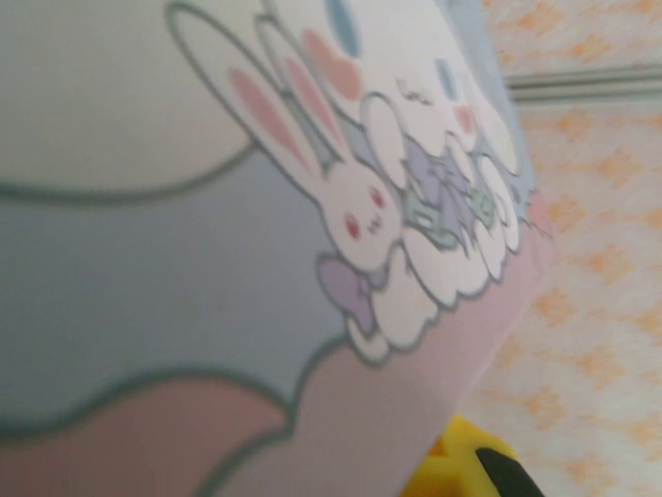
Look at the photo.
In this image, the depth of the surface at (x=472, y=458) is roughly 6 centimetres.
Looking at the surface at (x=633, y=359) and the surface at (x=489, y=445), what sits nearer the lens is the surface at (x=489, y=445).
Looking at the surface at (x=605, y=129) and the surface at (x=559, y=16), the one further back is the surface at (x=605, y=129).
